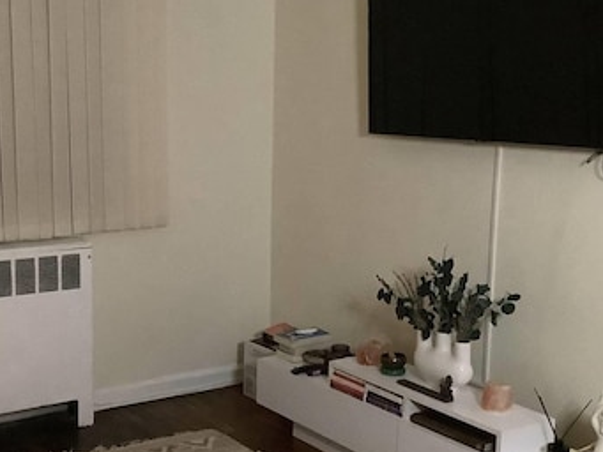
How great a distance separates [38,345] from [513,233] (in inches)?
75.0

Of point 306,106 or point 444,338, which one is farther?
point 306,106

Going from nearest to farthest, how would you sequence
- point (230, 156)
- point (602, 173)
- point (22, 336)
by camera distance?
1. point (602, 173)
2. point (22, 336)
3. point (230, 156)

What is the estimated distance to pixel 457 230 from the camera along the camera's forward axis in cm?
385

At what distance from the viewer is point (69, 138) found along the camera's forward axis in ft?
13.2

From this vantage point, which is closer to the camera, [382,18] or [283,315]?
[382,18]

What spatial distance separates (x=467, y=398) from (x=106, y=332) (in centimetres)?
169

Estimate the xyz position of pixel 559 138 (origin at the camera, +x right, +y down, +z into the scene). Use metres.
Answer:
(0.82, -0.28, 3.26)

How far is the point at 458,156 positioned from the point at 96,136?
4.84 feet

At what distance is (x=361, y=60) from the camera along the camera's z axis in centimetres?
422

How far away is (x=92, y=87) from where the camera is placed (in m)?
4.06

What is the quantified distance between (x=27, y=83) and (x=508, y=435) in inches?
88.4

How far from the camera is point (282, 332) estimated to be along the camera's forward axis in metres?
4.36

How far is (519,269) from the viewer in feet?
11.8

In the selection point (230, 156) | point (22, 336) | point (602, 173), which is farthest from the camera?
point (230, 156)

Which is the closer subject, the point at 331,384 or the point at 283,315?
the point at 331,384

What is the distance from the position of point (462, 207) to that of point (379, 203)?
47cm

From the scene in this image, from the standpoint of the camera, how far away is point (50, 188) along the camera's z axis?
13.1ft

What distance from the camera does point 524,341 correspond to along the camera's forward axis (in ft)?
11.8

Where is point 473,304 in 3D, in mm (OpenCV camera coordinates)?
(585, 271, 3470)

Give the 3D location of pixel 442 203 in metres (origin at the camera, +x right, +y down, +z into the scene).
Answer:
(0.54, -0.08, 3.90)

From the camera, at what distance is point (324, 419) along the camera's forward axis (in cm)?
382

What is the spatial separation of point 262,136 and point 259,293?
76 centimetres
